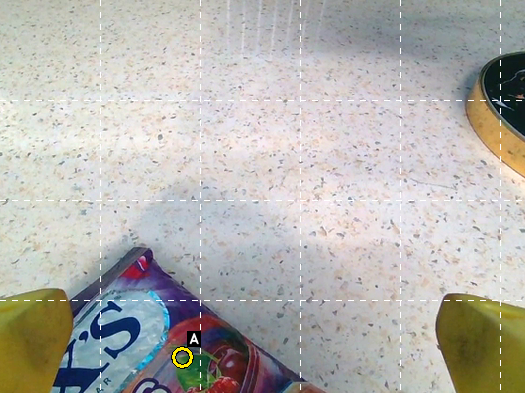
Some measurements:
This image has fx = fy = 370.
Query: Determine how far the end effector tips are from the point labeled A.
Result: Around 48 mm, I'd say.
